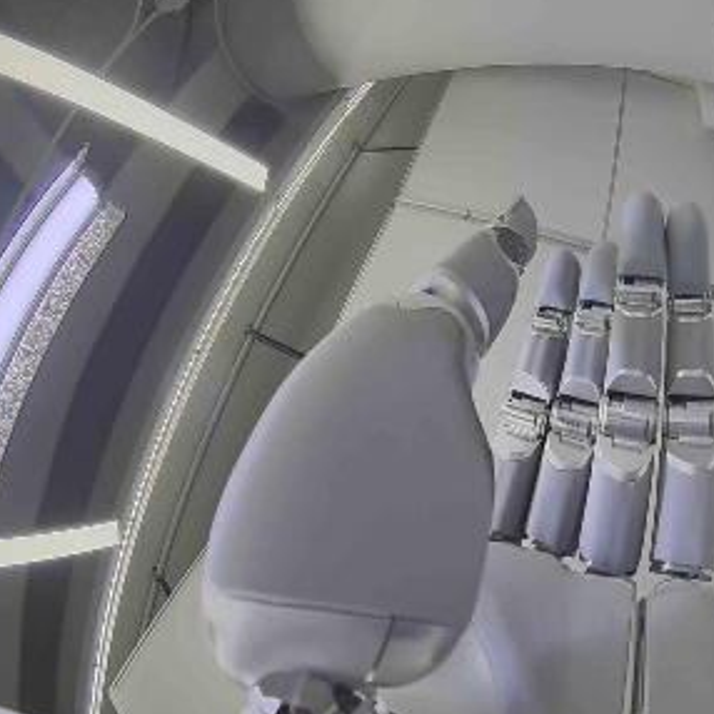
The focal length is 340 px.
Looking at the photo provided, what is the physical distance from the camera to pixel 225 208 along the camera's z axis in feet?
5.216

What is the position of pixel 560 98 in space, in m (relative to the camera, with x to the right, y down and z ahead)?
(0.852, -0.950, 1.145)

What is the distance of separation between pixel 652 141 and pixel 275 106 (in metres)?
1.971

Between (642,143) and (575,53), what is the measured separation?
1.386ft

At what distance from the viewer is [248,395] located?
1.469 metres

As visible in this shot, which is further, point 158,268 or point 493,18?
point 158,268

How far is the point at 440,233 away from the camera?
1208 mm

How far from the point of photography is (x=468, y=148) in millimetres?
1283

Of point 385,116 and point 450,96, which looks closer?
point 450,96

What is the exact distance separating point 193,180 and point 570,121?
5.551 ft

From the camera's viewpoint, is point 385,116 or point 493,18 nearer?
point 493,18

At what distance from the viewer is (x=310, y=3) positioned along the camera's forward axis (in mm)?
1159

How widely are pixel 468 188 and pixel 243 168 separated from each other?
35.46 inches

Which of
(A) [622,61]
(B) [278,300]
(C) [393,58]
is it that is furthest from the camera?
(B) [278,300]

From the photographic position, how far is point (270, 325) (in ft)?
5.341

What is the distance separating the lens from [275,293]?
5.407 ft

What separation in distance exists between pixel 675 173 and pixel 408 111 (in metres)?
1.511

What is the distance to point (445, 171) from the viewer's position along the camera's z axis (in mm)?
1299

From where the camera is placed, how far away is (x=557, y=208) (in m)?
1.013

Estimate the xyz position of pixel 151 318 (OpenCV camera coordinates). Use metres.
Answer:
(-0.924, -0.126, 1.408)

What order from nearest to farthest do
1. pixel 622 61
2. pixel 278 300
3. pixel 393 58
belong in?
pixel 622 61 < pixel 393 58 < pixel 278 300

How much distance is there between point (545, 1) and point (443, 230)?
769 mm

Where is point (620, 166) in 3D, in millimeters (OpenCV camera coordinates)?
(973, -607, 938)
